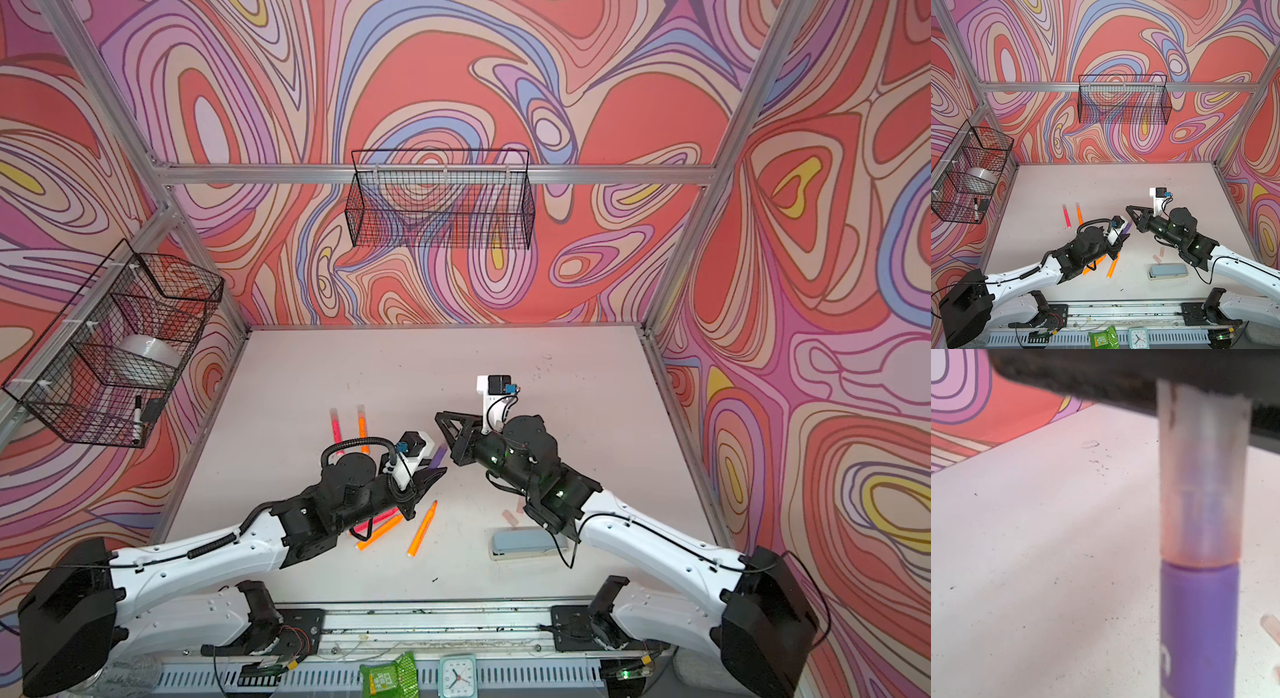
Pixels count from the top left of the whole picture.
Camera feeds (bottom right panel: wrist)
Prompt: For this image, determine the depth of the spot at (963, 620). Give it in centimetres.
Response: 35.2 centimetres.

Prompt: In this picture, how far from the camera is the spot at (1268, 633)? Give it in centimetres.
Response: 27.0 centimetres.

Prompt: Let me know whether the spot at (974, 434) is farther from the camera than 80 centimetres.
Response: No.

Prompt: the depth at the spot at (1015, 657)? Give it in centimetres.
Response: 31.1 centimetres.

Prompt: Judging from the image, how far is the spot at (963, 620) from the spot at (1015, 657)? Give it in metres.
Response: 0.073 metres.

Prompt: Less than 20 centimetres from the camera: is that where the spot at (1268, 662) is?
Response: No.

